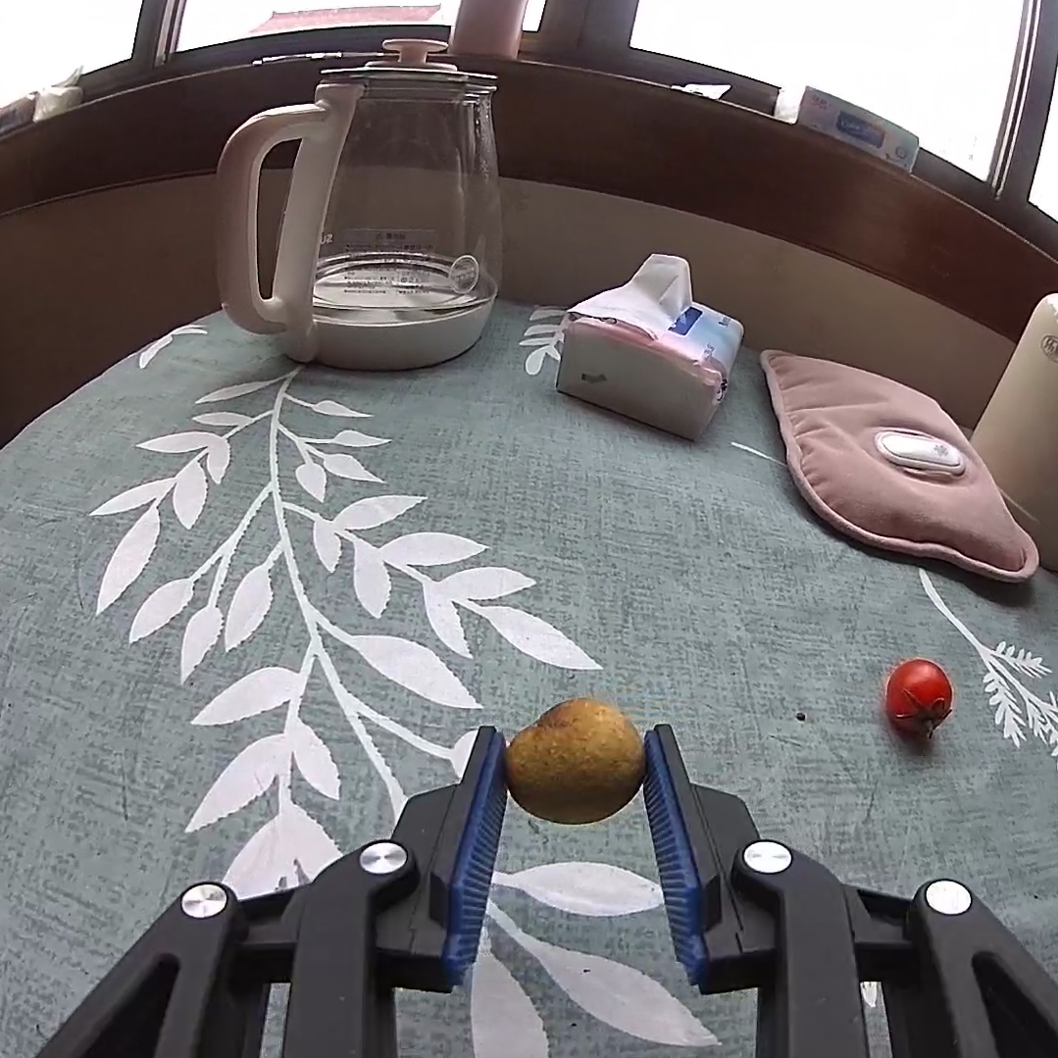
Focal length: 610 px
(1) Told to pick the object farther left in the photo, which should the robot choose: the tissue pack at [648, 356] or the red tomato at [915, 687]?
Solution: The tissue pack.
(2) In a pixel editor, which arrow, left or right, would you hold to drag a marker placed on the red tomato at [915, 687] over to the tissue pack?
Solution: Left.
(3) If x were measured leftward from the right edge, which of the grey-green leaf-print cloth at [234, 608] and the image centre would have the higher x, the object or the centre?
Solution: The object.
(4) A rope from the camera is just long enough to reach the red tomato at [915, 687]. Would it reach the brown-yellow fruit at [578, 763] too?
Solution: Yes.
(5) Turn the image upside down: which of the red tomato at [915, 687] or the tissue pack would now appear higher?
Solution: The red tomato.
